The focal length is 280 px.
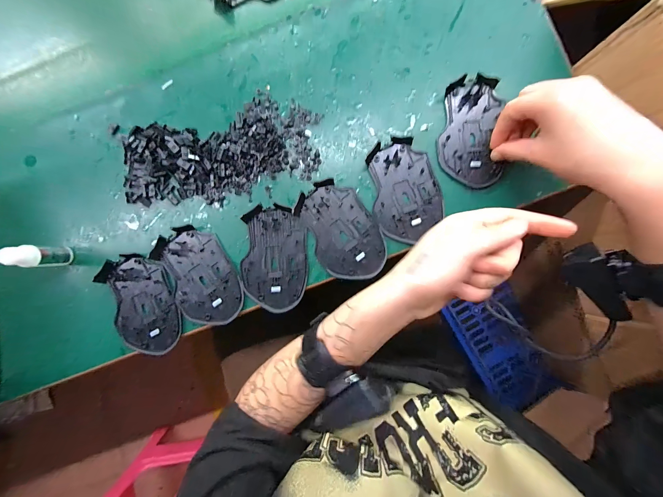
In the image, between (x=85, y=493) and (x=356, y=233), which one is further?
(x=85, y=493)

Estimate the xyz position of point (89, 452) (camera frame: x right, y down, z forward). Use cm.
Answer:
(-91.4, 76.8, 105.5)

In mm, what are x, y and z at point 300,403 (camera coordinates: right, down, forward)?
(-30, 151, 273)

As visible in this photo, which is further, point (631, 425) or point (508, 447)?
point (631, 425)

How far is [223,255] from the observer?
0.319 meters

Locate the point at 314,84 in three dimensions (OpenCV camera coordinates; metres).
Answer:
(-0.020, -0.187, 0.318)

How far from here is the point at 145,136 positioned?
0.314m

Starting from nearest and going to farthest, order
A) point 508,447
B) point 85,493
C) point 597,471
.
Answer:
point 508,447 → point 597,471 → point 85,493

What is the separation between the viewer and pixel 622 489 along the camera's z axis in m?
0.214

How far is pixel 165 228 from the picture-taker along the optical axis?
32.1cm

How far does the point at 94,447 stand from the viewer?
41.69 inches

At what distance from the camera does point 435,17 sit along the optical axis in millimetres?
315

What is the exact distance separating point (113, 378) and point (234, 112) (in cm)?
122.4

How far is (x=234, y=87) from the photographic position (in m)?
0.322

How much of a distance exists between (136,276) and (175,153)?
0.480 ft

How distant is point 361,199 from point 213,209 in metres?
0.169

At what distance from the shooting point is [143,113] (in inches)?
12.75

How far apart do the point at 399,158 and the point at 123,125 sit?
1.057ft

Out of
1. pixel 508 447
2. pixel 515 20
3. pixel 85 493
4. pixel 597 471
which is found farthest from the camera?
pixel 85 493

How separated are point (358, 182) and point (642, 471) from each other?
0.333 meters

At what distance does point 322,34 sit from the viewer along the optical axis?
32.0 centimetres

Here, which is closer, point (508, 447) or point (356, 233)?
point (508, 447)

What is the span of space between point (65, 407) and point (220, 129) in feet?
4.405
